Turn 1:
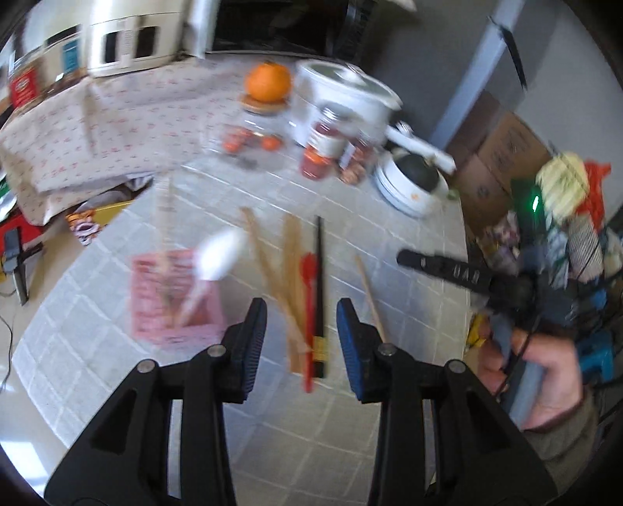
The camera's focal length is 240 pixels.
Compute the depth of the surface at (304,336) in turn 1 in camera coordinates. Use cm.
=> 27.7 centimeters
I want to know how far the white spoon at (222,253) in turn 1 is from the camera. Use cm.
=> 17.8 centimeters
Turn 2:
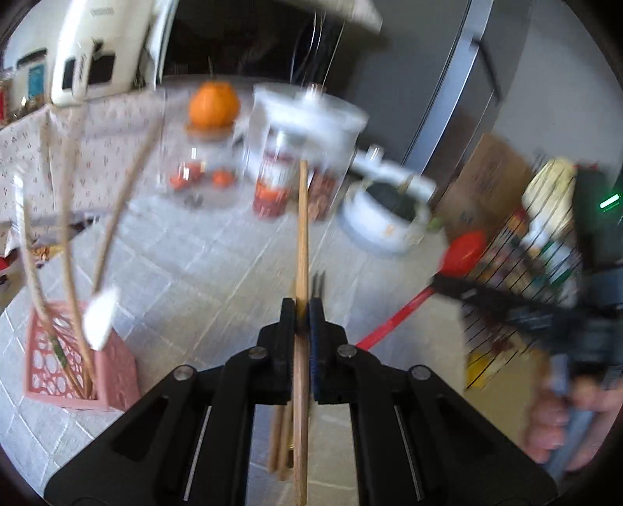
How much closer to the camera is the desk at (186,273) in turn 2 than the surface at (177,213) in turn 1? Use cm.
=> 5.4 centimeters
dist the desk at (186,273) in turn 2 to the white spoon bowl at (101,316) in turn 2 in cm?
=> 18.5 centimeters
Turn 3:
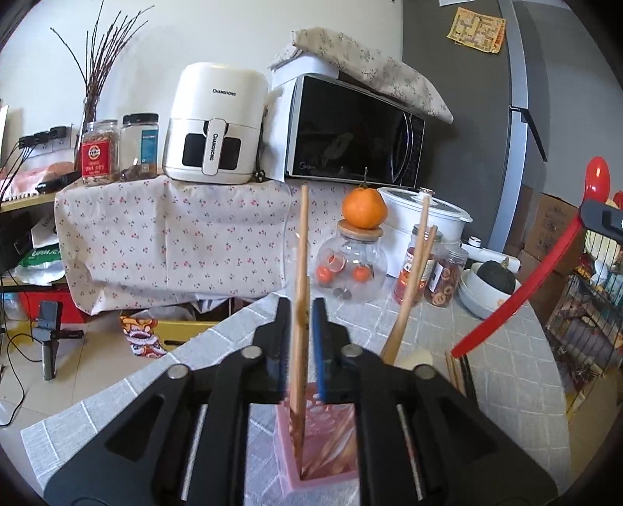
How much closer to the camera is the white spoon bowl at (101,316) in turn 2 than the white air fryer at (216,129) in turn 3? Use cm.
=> 31.5 centimeters
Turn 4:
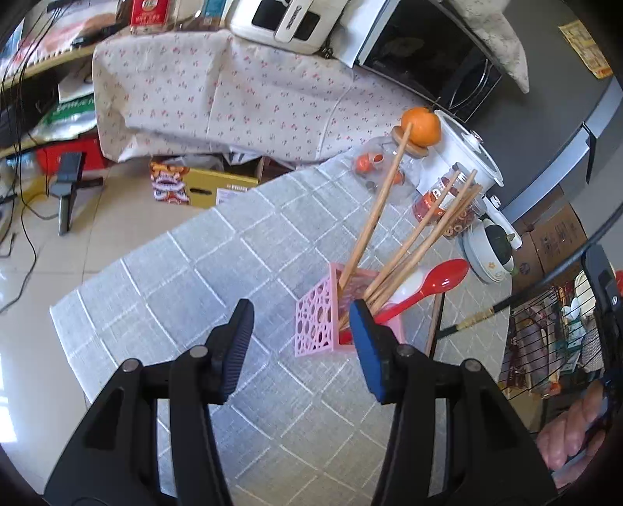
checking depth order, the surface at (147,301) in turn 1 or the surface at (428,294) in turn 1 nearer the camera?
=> the surface at (147,301) in turn 1
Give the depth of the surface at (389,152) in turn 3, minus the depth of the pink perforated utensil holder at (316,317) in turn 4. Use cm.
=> 41.9 centimeters
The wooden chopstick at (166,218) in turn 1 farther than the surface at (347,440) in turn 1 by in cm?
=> 10.9 centimeters
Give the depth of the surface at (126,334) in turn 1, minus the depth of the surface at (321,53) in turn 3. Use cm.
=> -15.3 centimeters
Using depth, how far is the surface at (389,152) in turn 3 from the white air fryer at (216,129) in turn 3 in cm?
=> 48.0 centimeters
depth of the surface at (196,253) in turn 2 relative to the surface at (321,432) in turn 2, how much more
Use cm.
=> 11.9 centimeters
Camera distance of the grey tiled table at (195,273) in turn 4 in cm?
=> 25.5 centimeters
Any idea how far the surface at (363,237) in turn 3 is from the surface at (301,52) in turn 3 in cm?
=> 46.3 centimeters
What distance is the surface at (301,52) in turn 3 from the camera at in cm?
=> 43.6 centimeters
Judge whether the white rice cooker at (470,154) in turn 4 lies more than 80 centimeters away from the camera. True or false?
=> false
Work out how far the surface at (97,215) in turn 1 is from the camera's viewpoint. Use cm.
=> 42.8 centimeters
